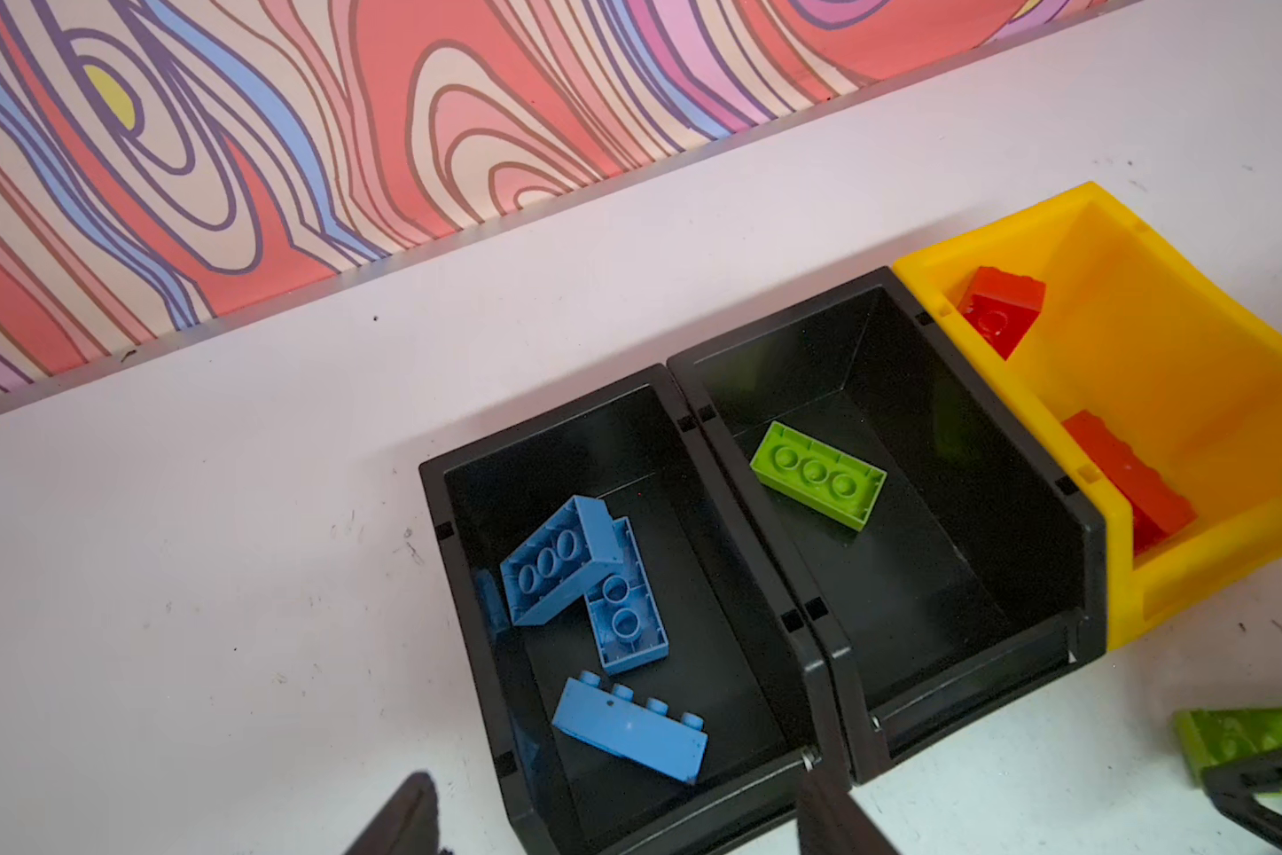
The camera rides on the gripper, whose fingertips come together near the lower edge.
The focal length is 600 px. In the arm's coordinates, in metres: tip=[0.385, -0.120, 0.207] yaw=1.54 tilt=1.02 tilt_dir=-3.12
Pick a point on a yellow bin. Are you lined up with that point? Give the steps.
Yellow bin: at (1199, 333)
Where the gripper would land if it went straight down: (646, 840)
Error right in the image ≈ 0.265 m
Error up in the image ≈ 0.186 m
Image right, in the arm's axes = (cos(yaw), sin(yaw)) = (cos(1.54), sin(1.54)) = (0.031, 1.000)
Image up, in the arm's axes = (-sin(yaw), cos(yaw)) = (-1.000, 0.031)
Move = error right · image right + error up · image up = 0.265 · (0.031, 1.000) + 0.186 · (-1.000, 0.031) = (-0.178, 0.271) m
New position = tip + move = (0.385, -0.120) + (-0.178, 0.271) = (0.207, 0.151) m
Distance to move = √((-0.178)² + 0.271²) = 0.324 m
Lined up (within 0.02 m)? 0.324 ≥ 0.02, so no
